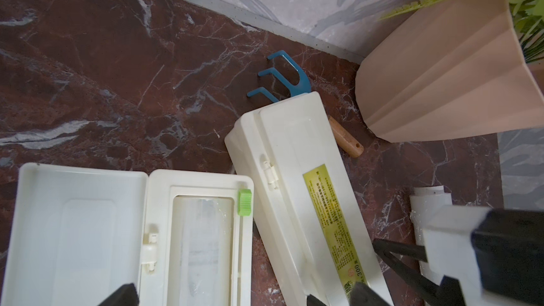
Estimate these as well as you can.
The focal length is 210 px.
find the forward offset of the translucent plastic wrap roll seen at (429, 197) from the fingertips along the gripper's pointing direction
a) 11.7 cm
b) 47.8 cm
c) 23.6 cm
c
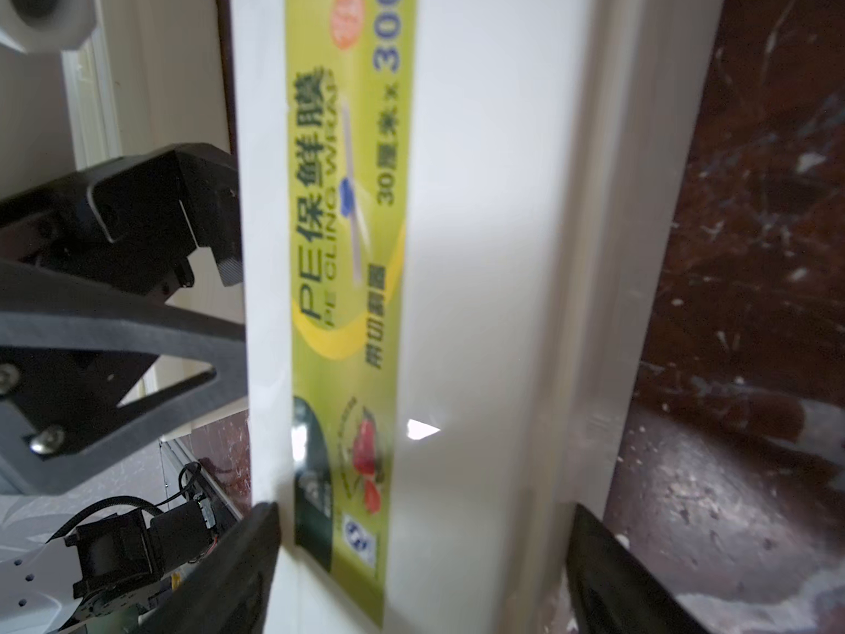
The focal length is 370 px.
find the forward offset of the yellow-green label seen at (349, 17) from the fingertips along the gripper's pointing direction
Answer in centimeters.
0.8 cm.
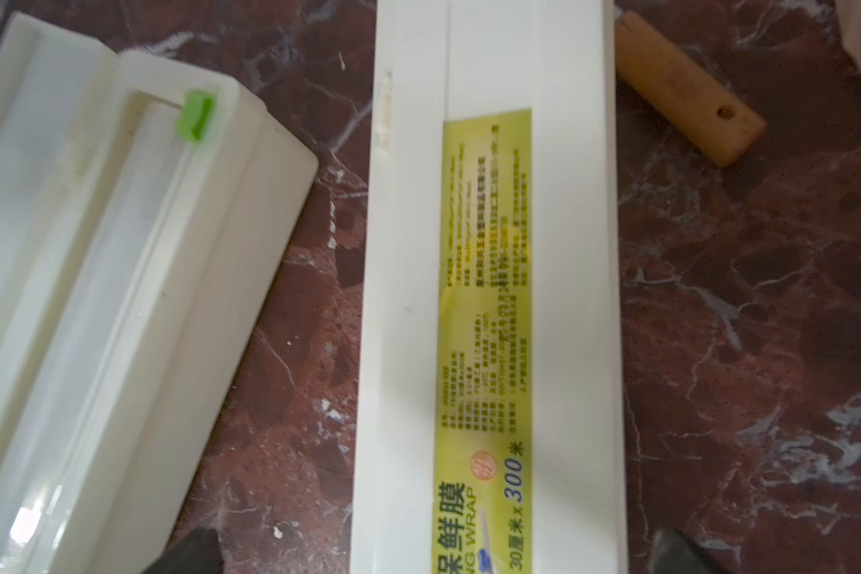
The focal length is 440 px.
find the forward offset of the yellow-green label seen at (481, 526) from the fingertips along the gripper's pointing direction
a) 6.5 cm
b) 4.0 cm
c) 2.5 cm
c
